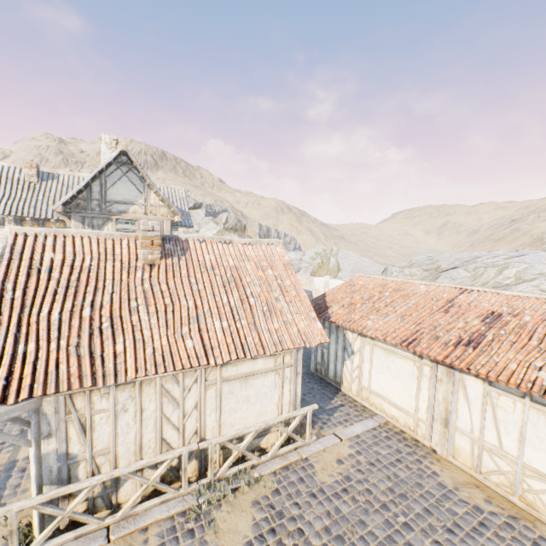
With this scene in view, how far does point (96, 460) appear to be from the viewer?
5.55m

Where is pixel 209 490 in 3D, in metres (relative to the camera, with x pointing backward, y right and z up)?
(-6.37, -1.48, -5.07)

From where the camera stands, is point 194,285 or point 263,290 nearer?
point 194,285

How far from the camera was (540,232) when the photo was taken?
66188 millimetres

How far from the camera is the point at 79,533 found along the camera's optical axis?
5.20m

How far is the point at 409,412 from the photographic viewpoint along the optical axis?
8586 mm

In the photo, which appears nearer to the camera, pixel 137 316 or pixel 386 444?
pixel 137 316

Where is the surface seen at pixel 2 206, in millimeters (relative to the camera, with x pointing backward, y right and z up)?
(-13836, -13685, 3394)

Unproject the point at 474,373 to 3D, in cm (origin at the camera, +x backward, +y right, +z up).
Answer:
(-619, 458, -227)

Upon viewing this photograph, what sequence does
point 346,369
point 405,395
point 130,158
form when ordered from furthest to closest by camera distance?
point 130,158 > point 346,369 > point 405,395

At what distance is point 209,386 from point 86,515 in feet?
10.3

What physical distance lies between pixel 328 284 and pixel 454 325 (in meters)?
18.2

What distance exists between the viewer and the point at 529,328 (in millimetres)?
7008

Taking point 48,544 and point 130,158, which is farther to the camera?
point 130,158

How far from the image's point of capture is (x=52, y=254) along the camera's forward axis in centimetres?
669

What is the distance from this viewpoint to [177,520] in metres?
5.70

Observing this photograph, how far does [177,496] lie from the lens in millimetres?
6102

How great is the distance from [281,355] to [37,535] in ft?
19.4

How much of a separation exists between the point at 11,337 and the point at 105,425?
249 cm

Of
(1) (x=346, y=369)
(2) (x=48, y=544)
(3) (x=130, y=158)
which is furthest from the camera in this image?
(3) (x=130, y=158)

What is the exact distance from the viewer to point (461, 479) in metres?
6.95

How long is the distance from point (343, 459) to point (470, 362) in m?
4.21

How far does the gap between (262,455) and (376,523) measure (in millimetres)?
2928
